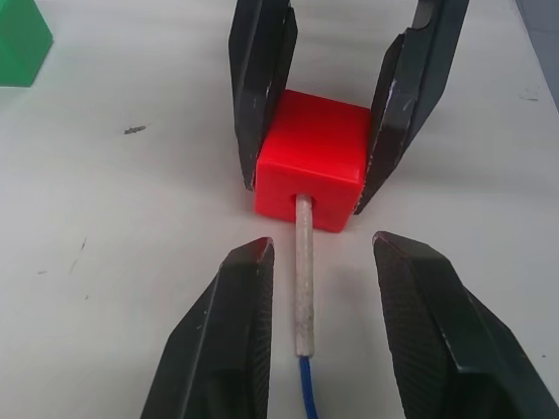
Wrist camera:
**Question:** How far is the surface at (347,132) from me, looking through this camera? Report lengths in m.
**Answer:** It's roughly 0.112 m from the lens.

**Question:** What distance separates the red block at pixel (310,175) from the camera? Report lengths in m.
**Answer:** About 0.105 m.

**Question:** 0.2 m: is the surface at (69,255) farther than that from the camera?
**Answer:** nope

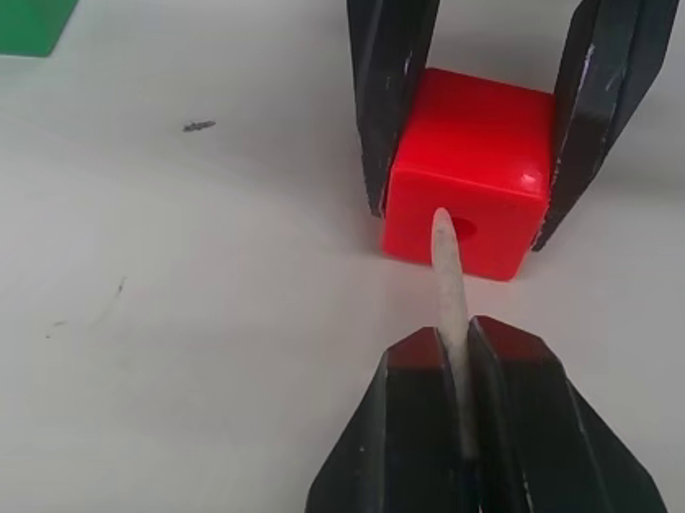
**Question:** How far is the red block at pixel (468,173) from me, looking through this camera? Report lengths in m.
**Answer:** It's roughly 0.114 m from the lens.

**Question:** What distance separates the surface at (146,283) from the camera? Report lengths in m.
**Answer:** About 0.135 m.

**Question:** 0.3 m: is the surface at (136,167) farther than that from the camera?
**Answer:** nope

